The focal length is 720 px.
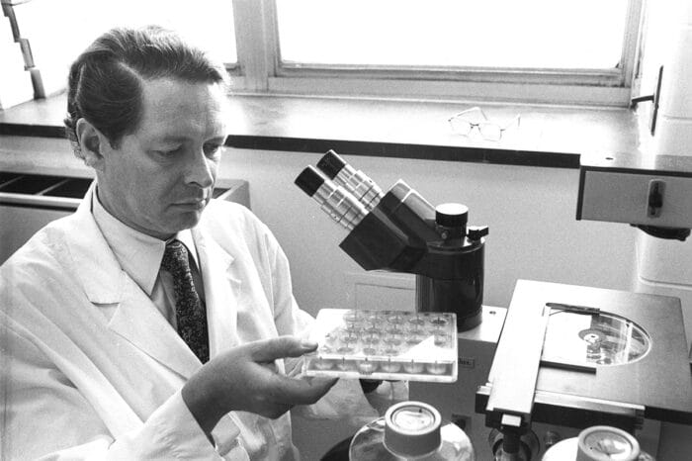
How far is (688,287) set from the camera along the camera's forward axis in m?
1.77

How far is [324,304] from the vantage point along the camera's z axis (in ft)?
8.11

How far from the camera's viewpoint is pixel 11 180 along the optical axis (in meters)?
2.57

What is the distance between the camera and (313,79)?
2.72 m

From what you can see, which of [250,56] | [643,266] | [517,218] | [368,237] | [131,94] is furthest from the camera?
[250,56]

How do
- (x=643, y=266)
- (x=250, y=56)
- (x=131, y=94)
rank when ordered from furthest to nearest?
(x=250, y=56) > (x=643, y=266) > (x=131, y=94)

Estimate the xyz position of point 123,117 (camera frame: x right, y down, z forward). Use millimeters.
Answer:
(-382, -194, 1229)

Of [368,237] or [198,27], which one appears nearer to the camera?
[368,237]

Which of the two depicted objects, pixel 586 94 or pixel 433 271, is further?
pixel 586 94

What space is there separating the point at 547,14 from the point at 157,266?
1648 millimetres

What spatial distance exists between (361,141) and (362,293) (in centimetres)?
52

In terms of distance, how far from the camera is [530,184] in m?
2.12

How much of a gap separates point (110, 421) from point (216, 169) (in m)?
0.47

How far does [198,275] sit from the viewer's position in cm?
148

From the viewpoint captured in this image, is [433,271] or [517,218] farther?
[517,218]

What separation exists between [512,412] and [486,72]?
1.86m

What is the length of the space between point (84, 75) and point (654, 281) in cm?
139

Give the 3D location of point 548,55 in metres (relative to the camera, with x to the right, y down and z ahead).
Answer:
(0.69, -0.60, 2.44)

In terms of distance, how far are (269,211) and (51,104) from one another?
3.64 ft

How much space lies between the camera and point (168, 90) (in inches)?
48.1

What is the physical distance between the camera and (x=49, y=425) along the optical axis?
1132 mm

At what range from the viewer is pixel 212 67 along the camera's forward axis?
4.20 ft

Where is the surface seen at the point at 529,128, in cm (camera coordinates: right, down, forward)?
(58, -32, 225)
